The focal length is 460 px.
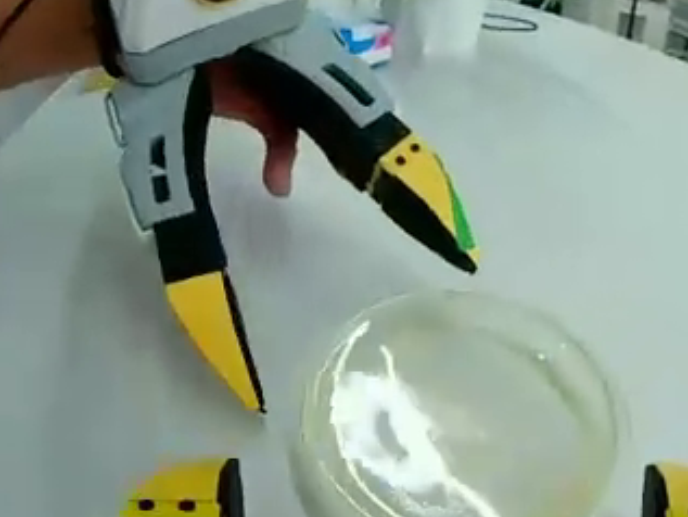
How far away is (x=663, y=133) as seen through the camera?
1.168ft

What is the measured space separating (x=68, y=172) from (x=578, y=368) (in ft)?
1.294

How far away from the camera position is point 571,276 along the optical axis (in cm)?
20.5

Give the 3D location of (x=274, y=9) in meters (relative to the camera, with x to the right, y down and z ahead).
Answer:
(-0.031, -0.093, 0.156)

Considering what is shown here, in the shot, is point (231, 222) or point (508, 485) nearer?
point (508, 485)

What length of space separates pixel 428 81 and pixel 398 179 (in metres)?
0.336

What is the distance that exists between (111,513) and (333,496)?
80 mm

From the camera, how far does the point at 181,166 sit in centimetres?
15.5

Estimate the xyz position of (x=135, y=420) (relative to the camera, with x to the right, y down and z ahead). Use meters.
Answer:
(-0.084, 0.061, 0.158)

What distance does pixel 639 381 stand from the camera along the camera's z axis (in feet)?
0.498

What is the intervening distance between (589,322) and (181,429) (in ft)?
0.573

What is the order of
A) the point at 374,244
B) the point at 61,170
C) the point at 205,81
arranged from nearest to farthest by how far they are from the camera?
the point at 205,81 < the point at 374,244 < the point at 61,170

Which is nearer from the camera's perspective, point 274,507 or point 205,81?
point 274,507

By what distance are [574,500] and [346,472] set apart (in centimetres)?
7.5

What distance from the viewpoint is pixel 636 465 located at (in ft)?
0.407

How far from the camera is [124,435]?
15.3 cm

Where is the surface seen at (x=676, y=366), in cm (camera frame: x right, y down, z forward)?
(13.7, 4.8, 15.4)

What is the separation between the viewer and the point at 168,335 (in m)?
0.193

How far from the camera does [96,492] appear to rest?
13.3 centimetres

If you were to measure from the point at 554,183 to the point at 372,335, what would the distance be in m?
0.177

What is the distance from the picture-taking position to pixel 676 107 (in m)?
0.429

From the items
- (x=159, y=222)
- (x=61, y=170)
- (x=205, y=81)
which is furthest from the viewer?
(x=61, y=170)

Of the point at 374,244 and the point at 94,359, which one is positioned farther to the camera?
the point at 374,244
